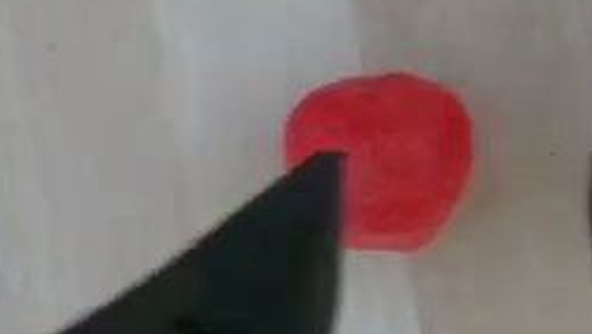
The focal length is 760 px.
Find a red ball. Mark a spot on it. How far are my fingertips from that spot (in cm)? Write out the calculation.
Where the fingertips would meet: at (476, 191), depth ≈ 11.0 cm
Red ball: at (391, 121), depth ≈ 15.0 cm
Forward = object depth - fingertip depth = 15.0 - 11.0 = 4.0 cm
Right of the fingertips ≈ -1.3 cm
Down from the fingertips ≈ -0.7 cm
Distance = √(forward² + right² + down²) = √(4.0² + (-1.3)² + (-0.7)²) = 4.3 cm
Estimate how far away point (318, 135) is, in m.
0.150
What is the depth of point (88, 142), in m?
0.178
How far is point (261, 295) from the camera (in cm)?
6.6
